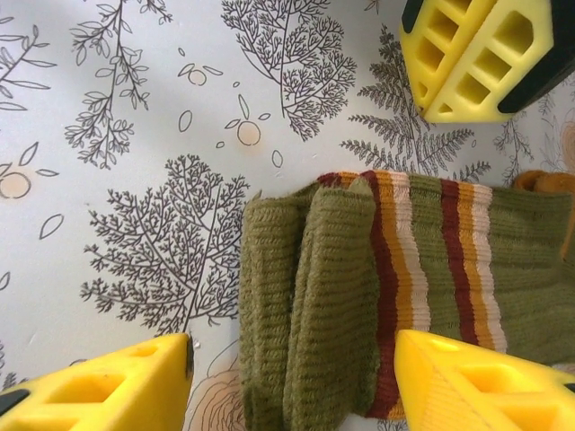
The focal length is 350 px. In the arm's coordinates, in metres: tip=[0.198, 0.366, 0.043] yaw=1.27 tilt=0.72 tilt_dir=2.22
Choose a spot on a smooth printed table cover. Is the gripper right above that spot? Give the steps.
Smooth printed table cover: pixel (135, 135)
Spot straight below the gripper: (270, 337)
Offset right in the image ≈ -0.039 m
Offset up in the image ≈ 0.064 m
Image right, in the arm's axes = (cos(yaw), sin(yaw)) = (cos(1.27), sin(1.27)) = (0.296, 0.955)
Image up, in the arm's axes = (-sin(yaw), cos(yaw)) = (-0.955, 0.296)
Move = offset right * image right + offset up * image up = -0.039 * (0.296, 0.955) + 0.064 * (-0.955, 0.296) = (-0.073, -0.018) m
Goal = tip + move = (0.198, 0.366) + (-0.073, -0.018) = (0.125, 0.348) m
Length of the move = sqrt((-0.073)^2 + (-0.018)^2) = 0.075 m
Lined up (within 0.02 m)? 0.075 >= 0.02, so no
